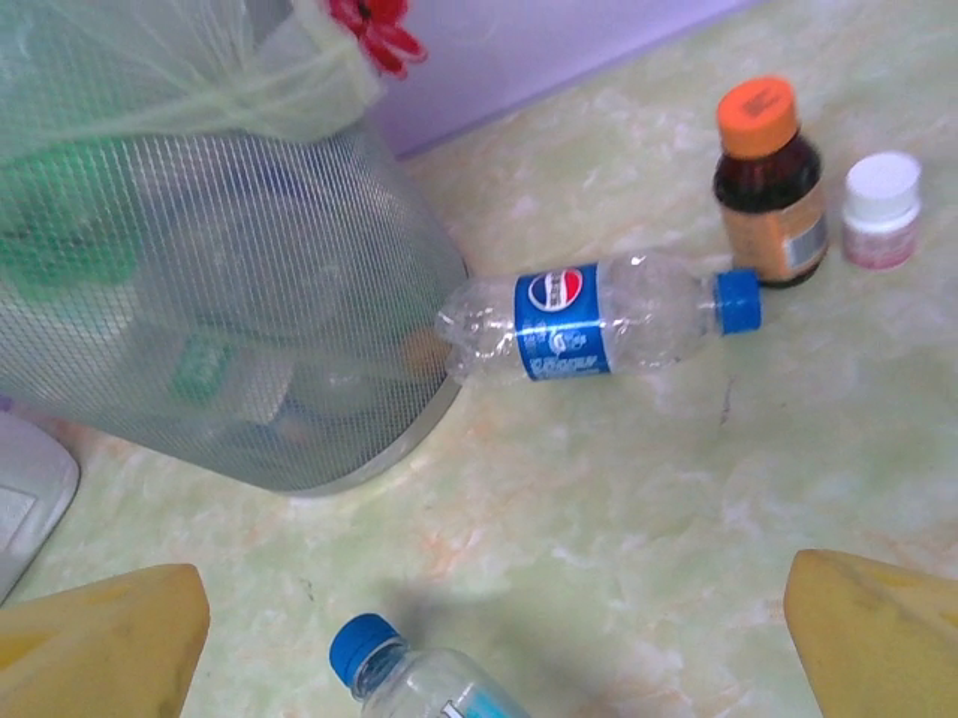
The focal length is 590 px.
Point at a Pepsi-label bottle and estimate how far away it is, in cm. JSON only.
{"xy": [606, 319], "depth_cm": 27.1}
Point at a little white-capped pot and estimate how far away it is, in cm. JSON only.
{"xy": [879, 210], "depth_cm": 24.3}
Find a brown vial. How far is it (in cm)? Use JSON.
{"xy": [767, 187], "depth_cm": 24.2}
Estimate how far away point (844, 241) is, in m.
0.272
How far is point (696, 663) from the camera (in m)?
0.229
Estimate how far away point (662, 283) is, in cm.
27.1
